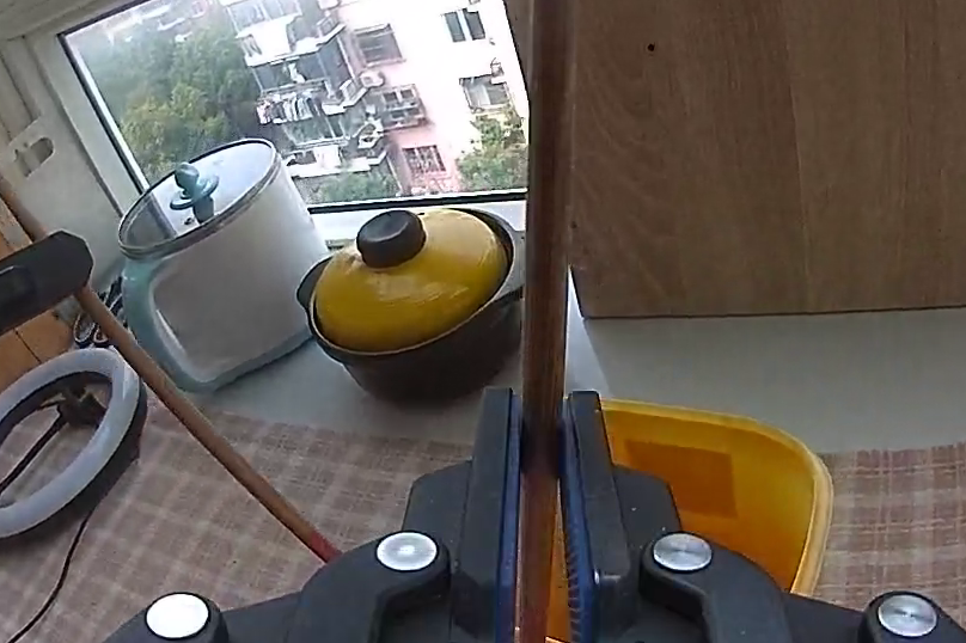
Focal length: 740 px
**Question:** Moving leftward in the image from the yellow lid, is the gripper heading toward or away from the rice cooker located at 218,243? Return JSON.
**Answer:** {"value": "toward"}

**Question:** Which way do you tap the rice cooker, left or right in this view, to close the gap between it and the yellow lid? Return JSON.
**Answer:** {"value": "right"}

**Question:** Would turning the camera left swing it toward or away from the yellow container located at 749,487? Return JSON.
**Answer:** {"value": "away from"}

